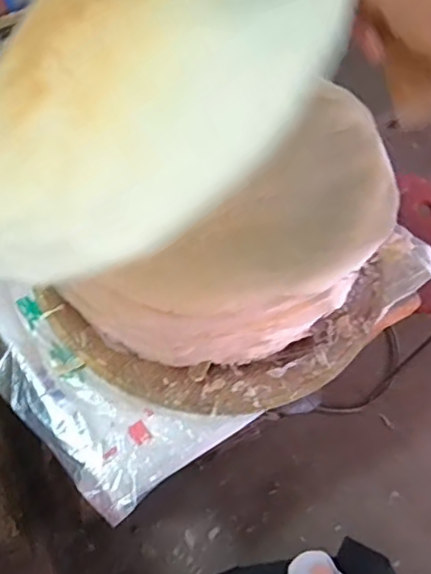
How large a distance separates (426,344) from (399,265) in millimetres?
786

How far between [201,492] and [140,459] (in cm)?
68.0

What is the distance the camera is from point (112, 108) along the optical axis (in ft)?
1.26

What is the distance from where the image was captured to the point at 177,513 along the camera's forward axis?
122.5cm

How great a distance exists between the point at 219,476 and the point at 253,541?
14.0 cm

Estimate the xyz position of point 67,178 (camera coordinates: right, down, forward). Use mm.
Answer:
(-104, -75, 390)

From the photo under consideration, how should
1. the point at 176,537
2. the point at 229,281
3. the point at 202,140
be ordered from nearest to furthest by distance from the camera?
the point at 202,140 → the point at 229,281 → the point at 176,537

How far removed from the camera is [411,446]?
4.682 ft

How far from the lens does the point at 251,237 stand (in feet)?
2.03

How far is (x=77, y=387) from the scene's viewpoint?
623 mm

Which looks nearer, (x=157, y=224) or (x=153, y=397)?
(x=157, y=224)

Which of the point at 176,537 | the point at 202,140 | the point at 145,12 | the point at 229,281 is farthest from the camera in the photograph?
the point at 176,537

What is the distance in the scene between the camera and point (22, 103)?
43.9 cm

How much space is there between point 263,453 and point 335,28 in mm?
1109

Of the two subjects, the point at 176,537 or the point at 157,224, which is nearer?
the point at 157,224

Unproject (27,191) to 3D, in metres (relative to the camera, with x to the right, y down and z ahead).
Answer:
(-0.138, -0.070, 0.407)

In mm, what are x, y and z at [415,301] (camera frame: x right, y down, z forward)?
(239, 18, 779)

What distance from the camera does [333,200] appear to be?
0.65m

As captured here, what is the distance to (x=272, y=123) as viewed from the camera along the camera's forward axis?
0.33m

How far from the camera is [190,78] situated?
35.9cm

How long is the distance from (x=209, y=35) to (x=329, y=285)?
295mm

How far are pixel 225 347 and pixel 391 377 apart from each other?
95.1 cm

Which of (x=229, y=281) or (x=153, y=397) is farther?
(x=153, y=397)
